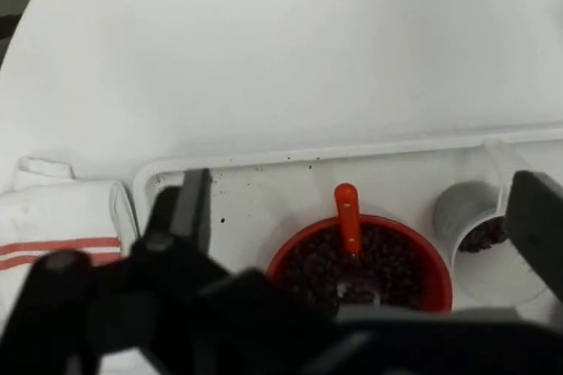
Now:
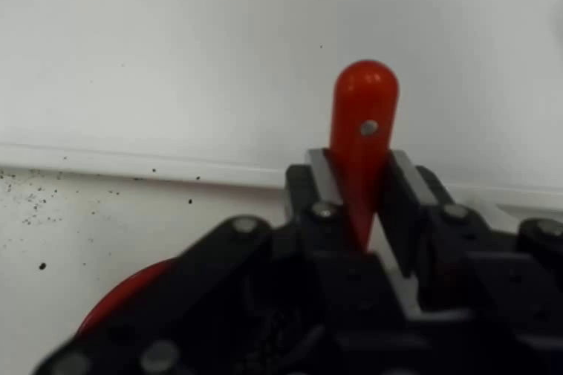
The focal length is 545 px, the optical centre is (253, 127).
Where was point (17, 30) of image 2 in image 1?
[172, 75]
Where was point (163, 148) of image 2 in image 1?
[285, 136]
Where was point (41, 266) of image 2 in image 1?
[222, 220]
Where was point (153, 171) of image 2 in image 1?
[288, 158]
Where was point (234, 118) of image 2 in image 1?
[330, 109]
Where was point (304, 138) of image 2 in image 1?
[385, 118]
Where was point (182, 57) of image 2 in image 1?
[288, 74]
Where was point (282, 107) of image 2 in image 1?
[362, 96]
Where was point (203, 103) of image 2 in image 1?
[307, 103]
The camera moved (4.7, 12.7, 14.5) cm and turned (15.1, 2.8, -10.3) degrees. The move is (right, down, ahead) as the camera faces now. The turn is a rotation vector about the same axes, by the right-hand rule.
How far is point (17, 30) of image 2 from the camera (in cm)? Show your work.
Same point in image 1: (172, 75)
Lens distortion: small
Without the rotation = (172, 75) rotated by (-15.1, -2.8, 10.3) degrees = (142, 203)
Parallax in y = 203 - 30 = 173 px
Pixels from centre = 203 - 127 = 76 px
Depth = (focal length × move down - pixels from centre × move ahead) / parallax = (545 × 12.7 - 76 × 14.5) / 173 = (6921.5 - 1102) / 173 = 5819.5 / 173 = 33.6 cm
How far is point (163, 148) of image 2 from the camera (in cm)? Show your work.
Same point in image 1: (285, 136)
Lens distortion: small
Without the rotation = (285, 136) rotated by (-15.1, -2.8, 10.3) degrees = (244, 286)
Parallax in y = 286 - 148 = 138 px
Pixels from centre = 286 - 127 = 159 px
Depth = (focal length × move down - pixels from centre × move ahead) / parallax = (545 × 12.7 - 159 × 14.5) / 138 = (6921.5 - 2305.5) / 138 = 4616 / 138 = 33.4 cm
